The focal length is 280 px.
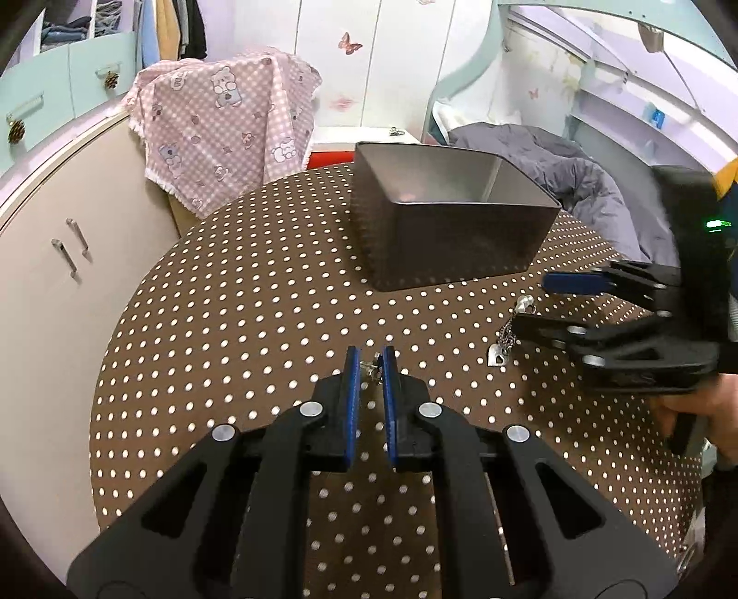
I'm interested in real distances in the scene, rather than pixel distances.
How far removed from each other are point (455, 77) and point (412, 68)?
0.257m

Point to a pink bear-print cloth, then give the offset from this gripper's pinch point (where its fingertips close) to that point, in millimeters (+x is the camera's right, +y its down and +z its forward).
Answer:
(221, 129), offset (-437, -494, 533)

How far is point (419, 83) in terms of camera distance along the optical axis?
1268 mm

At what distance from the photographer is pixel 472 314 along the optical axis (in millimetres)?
182

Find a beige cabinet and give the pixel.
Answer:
(60, 258)

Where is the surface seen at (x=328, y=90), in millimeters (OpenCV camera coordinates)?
(-221, -1024, 1229)

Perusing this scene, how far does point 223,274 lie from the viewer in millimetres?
181

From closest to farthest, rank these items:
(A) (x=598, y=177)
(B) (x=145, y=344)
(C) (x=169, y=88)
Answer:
(B) (x=145, y=344), (C) (x=169, y=88), (A) (x=598, y=177)

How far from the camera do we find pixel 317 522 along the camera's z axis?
0.295 feet

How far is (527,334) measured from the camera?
0.154 meters

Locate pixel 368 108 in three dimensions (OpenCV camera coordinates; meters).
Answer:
(-0.012, -0.967, 1.350)

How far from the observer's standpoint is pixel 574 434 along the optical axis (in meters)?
0.123

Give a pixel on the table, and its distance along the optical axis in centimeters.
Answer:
[230, 322], 15.6 centimeters

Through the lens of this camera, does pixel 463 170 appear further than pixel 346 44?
No

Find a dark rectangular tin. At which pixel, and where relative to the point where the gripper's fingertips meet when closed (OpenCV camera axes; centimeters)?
[443, 244], offset (4.4, -6.0, 3.7)

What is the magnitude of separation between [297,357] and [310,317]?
0.028 metres

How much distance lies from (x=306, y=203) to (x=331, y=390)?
198mm

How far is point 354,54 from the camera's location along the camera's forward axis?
110.1cm

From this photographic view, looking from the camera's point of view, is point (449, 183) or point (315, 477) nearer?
point (315, 477)

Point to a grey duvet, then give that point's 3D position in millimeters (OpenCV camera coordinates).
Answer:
(576, 184), at (811, -397, 852)

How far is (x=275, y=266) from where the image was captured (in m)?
0.192

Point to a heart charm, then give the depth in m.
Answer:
(498, 355), 0.160 m

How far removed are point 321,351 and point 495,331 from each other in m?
0.112
